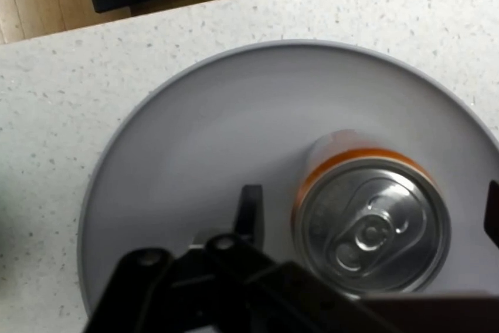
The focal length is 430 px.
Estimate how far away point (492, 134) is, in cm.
22.7
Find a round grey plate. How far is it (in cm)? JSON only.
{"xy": [219, 134], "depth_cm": 25.2}
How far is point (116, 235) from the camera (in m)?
0.262
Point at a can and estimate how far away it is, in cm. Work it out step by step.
Position in the image: (370, 220)
Endpoints: (297, 196), (449, 239)
Size in the image = sqrt((449 - 297)^2 + (239 - 196)^2) = 158 px
Actual size ≈ 5.5 cm
Depth = focal length * actual size / size in the image = 430 * 5.5 / 158 = 15.0 cm
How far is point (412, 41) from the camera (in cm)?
23.9
